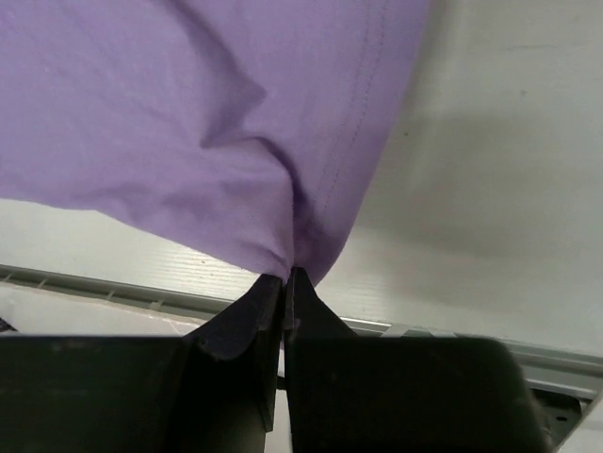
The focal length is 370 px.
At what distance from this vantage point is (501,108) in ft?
0.422

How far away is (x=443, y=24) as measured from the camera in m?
0.116

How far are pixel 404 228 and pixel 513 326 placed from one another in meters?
0.091

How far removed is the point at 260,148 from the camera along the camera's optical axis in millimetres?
160

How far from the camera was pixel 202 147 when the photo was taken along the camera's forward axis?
0.167m

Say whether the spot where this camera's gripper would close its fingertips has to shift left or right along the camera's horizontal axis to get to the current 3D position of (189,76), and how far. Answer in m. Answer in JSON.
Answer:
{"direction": "left", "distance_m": 0.038}

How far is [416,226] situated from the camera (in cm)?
17.7

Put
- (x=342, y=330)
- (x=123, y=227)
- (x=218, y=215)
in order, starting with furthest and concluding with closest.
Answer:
(x=123, y=227) > (x=218, y=215) > (x=342, y=330)

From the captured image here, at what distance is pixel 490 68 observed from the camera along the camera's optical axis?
0.398ft

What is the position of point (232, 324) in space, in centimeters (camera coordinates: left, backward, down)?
(1.6, -8.4, 2.1)

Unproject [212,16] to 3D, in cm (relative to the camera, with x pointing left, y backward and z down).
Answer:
(3.2, -13.3, -7.8)

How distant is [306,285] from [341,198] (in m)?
0.059

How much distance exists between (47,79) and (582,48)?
219 mm

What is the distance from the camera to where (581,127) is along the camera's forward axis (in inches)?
4.94

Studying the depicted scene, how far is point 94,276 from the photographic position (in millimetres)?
321

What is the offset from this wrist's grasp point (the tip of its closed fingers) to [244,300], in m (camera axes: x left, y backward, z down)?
(0.009, 0.048, 0.002)

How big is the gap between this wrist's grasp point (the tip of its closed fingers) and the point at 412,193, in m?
0.067

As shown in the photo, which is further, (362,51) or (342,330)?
(362,51)

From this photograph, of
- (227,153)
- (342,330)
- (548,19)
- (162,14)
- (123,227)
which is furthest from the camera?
(123,227)

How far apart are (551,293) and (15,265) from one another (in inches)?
17.50

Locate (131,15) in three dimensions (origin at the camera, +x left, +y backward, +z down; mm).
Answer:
(65, -139, -82)

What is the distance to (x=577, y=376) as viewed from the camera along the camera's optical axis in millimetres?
220

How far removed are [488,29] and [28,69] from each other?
0.657 ft

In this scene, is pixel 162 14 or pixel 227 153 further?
pixel 227 153

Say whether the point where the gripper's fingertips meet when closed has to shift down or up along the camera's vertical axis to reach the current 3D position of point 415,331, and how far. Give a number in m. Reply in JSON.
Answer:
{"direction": "down", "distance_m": 0.046}

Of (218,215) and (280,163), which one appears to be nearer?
(280,163)

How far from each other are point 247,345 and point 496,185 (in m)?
0.127
